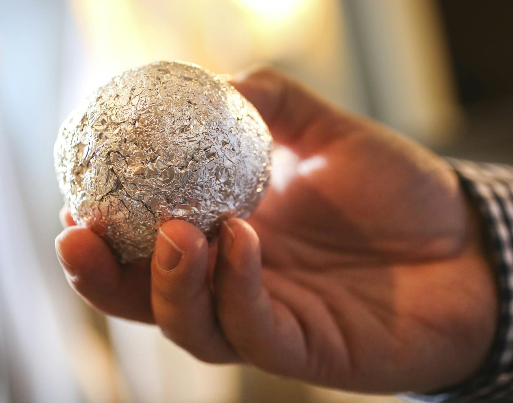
distance from the spot at pixel column 454, row 314 to the shiny silver foil at pixel column 161, row 155?
13.3 cm

camera to the shiny silver foil distance pls
18.8 cm

Based on this photo, what's the distance between the spot at pixel column 150, row 104 and the spot at pixel column 199, row 246?
4.4 cm

Is the spot at pixel column 454, row 314 nearer to the point the photo was taken from than the spot at pixel column 150, row 104? (yes/no)
no

Tell me how far into the scene the spot at pixel column 344, row 211 sits, measured from the camera.
25.8 cm

